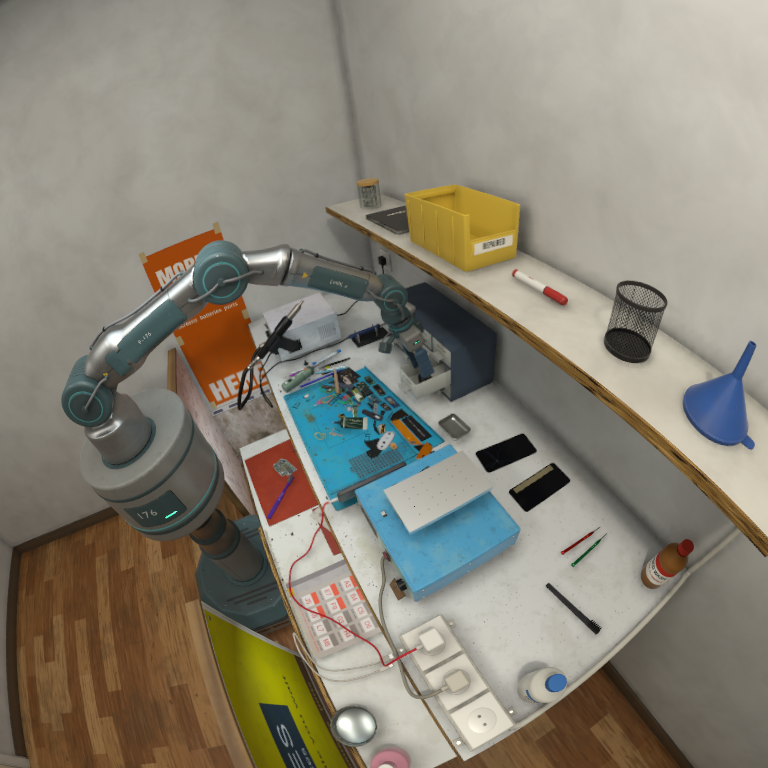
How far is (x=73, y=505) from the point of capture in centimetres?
158.6

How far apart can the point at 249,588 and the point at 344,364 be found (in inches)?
36.97

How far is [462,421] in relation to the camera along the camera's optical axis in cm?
100.9

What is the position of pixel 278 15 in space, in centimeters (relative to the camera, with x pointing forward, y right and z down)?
(86.5, -37.6, -131.3)

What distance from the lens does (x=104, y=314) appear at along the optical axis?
4.010ft

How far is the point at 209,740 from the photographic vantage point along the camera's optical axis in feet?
2.993

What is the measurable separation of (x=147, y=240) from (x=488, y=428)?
134.9 cm

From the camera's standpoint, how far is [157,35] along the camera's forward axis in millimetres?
729

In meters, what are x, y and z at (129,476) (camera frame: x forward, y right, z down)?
(0.705, -0.570, 0.207)

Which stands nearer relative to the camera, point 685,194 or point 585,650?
point 685,194

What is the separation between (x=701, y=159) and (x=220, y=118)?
1.390 m

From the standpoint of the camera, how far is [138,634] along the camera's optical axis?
1247mm

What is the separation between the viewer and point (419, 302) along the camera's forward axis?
117.0cm

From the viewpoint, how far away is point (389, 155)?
1136mm

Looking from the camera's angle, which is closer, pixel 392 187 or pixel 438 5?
pixel 438 5

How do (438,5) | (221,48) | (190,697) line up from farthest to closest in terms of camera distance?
(190,697) > (221,48) > (438,5)

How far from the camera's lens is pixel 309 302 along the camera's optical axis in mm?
1381

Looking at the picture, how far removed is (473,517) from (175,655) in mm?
1499

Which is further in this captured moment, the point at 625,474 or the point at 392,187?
the point at 392,187

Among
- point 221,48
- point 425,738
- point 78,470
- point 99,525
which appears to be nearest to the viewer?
point 425,738

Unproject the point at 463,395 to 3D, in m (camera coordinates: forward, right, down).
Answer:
(1.096, 0.232, 0.034)

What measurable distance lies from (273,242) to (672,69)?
1.417m

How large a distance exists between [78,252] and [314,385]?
1.055 meters
